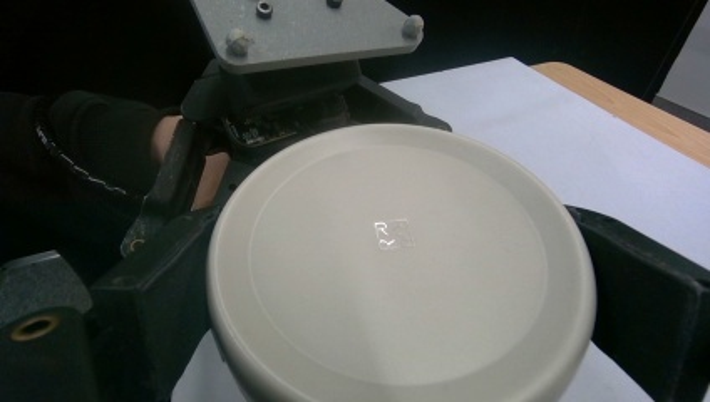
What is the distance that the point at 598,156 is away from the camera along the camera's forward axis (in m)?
0.38

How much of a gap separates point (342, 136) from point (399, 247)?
0.04 m

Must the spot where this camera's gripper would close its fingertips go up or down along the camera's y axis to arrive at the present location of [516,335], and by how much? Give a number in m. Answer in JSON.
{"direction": "down", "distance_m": 0.017}

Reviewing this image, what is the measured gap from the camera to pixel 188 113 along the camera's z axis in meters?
0.14

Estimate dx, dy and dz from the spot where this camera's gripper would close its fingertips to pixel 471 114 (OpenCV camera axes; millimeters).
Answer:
(136, -113, 339)

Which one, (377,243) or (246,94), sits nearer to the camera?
(377,243)

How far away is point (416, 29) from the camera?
120mm

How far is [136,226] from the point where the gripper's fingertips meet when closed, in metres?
0.08

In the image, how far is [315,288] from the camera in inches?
2.75

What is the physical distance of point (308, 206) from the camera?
3.24 inches

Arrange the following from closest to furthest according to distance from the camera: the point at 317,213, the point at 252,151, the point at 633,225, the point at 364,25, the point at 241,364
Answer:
the point at 241,364 < the point at 317,213 < the point at 364,25 < the point at 252,151 < the point at 633,225

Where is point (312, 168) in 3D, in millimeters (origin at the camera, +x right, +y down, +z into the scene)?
(-10, -8, 89)

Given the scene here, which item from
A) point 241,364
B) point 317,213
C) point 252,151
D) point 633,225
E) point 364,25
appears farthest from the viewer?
point 633,225

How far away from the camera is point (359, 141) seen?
9.5cm

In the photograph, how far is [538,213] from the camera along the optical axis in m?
0.08

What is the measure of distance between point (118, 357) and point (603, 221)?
3.91 inches

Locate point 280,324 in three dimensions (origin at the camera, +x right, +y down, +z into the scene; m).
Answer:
(-0.013, 0.022, 0.065)

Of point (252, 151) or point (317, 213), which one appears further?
point (252, 151)

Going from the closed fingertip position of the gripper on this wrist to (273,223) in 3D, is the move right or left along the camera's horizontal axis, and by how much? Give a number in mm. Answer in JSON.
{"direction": "left", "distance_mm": 26}

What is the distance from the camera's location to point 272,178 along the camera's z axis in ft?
0.28

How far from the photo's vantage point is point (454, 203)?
0.08 metres

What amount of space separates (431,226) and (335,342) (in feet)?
0.10

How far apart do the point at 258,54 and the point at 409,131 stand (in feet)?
0.15

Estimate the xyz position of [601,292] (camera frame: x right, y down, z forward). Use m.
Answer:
(0.052, 0.019, 0.076)

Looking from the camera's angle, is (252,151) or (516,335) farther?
(252,151)

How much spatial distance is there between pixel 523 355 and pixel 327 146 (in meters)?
0.06
